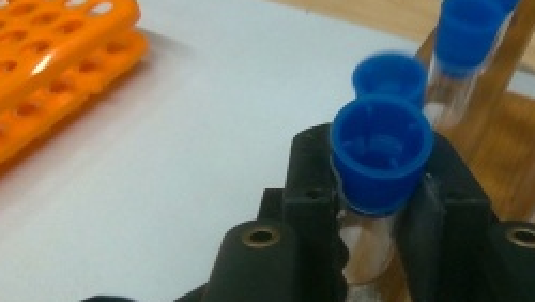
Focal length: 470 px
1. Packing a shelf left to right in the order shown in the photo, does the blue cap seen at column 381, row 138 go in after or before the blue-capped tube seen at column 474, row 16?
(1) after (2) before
(2)
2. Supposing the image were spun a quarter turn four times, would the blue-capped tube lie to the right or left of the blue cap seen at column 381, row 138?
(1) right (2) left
(1)
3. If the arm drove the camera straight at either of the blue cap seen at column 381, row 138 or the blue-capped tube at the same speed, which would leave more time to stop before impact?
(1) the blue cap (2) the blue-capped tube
(2)
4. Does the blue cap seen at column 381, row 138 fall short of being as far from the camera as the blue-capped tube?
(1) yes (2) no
(1)
